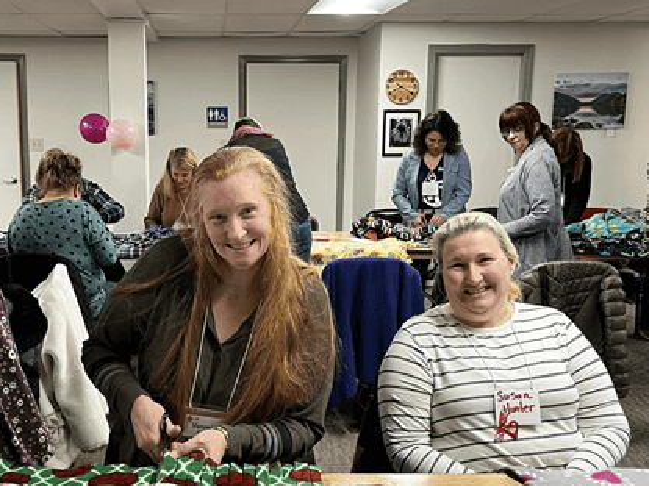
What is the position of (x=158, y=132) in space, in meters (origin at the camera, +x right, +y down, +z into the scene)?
(-2.07, -1.38, 9.66)

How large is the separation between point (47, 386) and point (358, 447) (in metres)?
1.36

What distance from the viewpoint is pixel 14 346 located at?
2.49 metres

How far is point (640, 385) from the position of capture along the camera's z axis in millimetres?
5163

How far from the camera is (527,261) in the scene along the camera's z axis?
497 cm

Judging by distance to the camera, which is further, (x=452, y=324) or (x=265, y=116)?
(x=265, y=116)

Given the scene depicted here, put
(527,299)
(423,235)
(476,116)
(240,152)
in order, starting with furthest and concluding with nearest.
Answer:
(476,116) > (423,235) > (527,299) > (240,152)

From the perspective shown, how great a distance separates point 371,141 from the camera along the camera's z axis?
884cm

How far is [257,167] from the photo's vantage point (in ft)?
6.14

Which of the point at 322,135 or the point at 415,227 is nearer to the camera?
the point at 415,227

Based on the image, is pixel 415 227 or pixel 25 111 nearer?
pixel 415 227

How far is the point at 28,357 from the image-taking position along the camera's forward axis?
2.80m

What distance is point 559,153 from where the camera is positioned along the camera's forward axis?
6.55 m

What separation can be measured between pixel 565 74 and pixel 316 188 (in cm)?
309

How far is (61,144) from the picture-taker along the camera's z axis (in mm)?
9487

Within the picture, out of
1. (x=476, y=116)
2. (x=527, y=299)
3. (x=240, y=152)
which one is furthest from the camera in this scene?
(x=476, y=116)

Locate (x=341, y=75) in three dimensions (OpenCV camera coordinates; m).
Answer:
(0.19, -2.03, 9.79)

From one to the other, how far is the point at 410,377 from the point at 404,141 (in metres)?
6.84

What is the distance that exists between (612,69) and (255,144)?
6583 millimetres

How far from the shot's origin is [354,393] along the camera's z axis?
372 cm

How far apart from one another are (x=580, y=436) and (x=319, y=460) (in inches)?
75.1

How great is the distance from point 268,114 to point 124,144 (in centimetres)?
247

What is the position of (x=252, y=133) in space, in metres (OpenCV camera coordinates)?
(-0.37, -0.56, 4.02)
